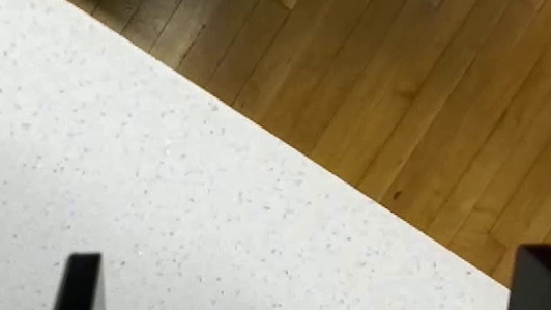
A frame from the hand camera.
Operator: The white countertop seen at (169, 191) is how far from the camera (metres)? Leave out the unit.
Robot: 0.47
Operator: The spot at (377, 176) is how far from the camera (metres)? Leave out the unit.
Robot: 1.34
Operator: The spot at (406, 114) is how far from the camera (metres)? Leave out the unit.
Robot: 1.34
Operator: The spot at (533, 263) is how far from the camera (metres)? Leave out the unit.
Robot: 0.16
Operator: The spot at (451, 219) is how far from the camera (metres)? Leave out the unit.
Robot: 1.39
